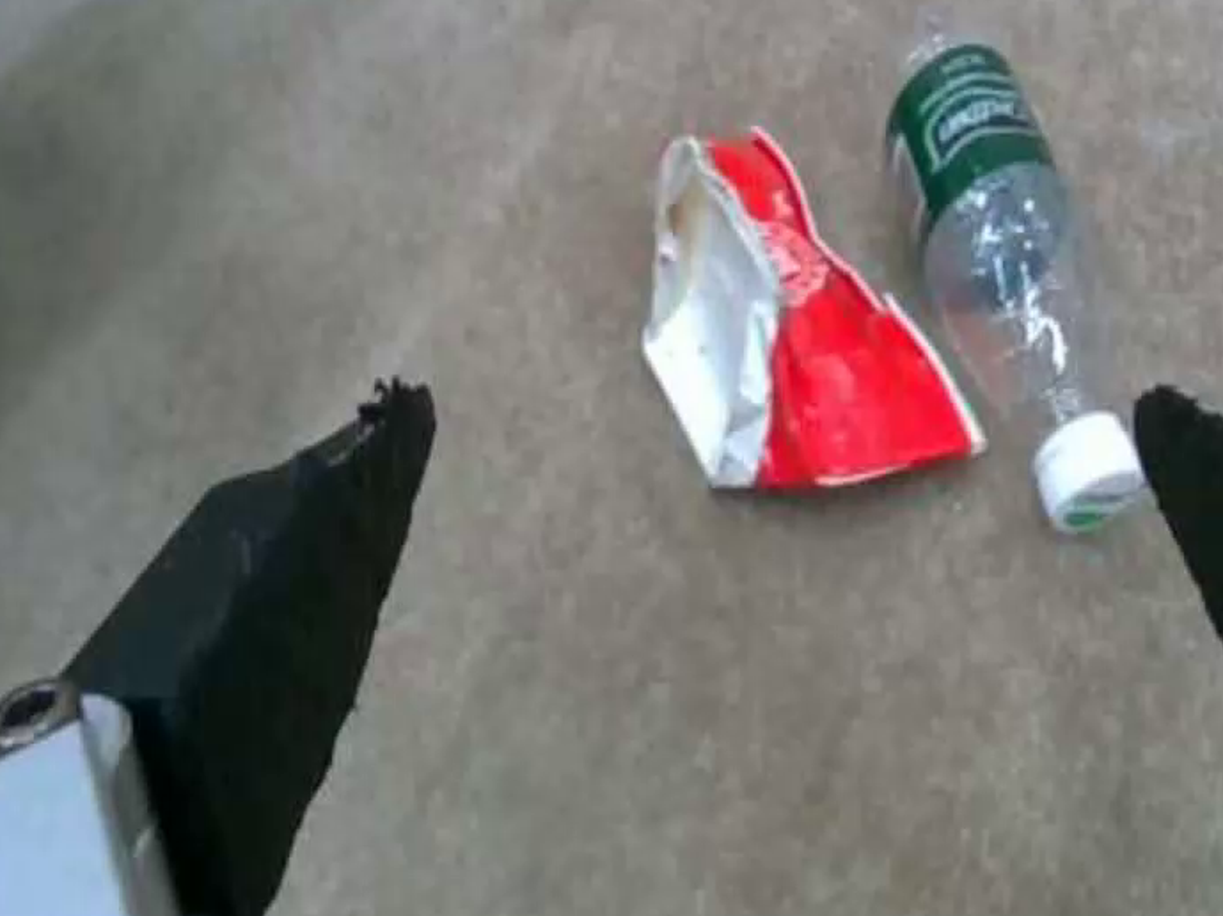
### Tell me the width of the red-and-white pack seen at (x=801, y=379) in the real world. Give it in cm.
~8.5cm

